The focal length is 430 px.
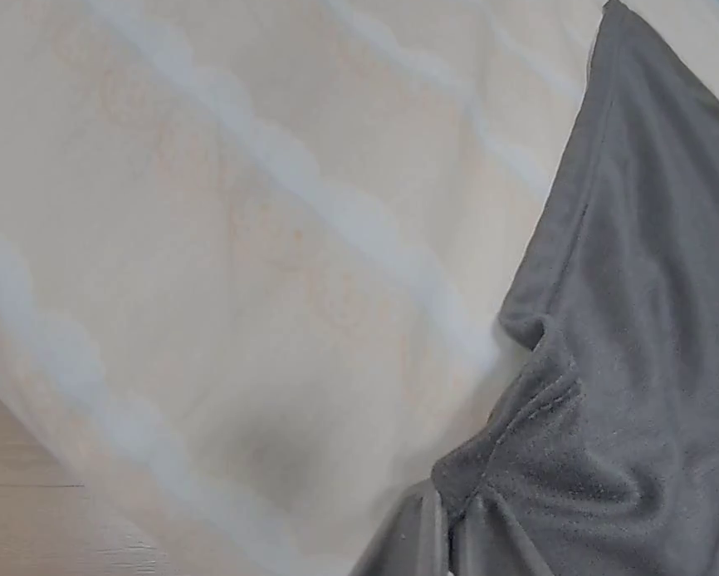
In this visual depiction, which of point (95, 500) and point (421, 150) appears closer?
point (95, 500)

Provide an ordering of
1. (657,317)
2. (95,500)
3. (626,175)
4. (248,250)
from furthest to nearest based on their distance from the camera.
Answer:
(626,175), (657,317), (248,250), (95,500)

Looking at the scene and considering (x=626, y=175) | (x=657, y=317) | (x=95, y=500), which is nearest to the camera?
(x=95, y=500)

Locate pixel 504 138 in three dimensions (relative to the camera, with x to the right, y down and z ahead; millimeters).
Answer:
(56, -59, 157)

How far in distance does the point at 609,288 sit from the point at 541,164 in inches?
2.30

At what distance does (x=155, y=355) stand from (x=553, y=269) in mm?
119

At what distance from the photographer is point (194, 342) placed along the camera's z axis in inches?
3.87

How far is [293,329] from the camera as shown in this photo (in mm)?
105

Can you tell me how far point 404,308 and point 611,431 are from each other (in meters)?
0.073

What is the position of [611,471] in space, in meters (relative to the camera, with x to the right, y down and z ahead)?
(0.067, 0.052, 0.101)

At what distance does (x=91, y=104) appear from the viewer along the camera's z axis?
0.360 ft

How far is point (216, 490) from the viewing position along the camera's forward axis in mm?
89

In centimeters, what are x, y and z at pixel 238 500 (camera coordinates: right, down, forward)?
(-2.7, 4.6, 8.9)

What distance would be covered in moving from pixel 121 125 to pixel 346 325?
0.083 m

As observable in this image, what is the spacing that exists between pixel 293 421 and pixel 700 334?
0.518 feet

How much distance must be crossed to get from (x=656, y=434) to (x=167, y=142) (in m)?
0.171

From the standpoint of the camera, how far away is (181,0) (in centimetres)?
13.3

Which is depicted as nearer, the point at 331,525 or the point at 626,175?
the point at 331,525

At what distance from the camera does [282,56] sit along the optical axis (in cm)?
13.7

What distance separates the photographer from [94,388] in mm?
89

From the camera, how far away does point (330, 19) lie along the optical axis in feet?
0.499

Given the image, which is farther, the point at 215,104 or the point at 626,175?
the point at 626,175

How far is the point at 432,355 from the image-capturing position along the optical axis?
11.3 centimetres
